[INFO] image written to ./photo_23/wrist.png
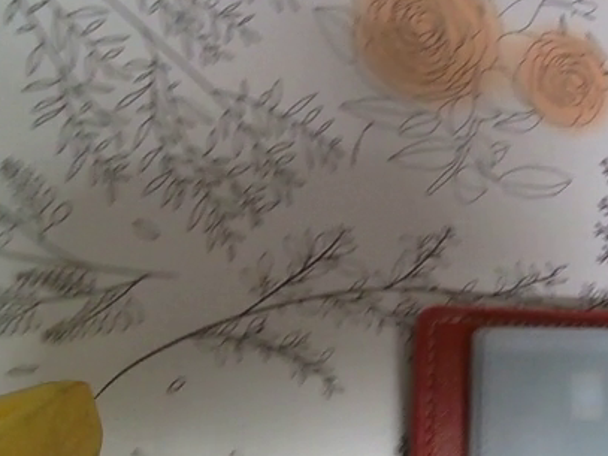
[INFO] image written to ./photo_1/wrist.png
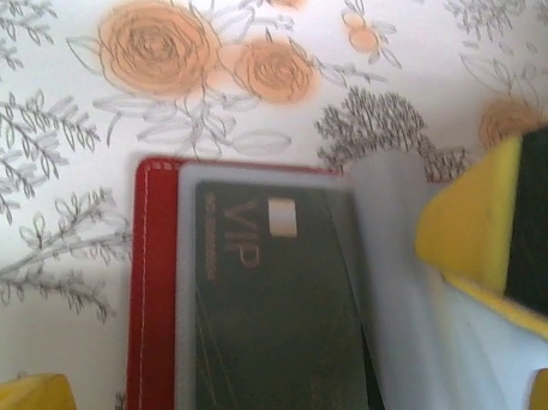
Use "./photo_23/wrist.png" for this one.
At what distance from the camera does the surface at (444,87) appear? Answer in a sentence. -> Seen from the camera, the surface at (444,87) lies at a depth of 144 mm.
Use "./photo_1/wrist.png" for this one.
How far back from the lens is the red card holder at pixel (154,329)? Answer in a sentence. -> The scene depth at the red card holder at pixel (154,329) is 127 mm.
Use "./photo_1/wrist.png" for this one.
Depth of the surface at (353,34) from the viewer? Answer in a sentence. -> The distance from the camera to the surface at (353,34) is 189 mm.
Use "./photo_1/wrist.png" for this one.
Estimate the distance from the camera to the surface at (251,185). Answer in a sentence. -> Measured from the camera, the surface at (251,185) is 146 mm away.
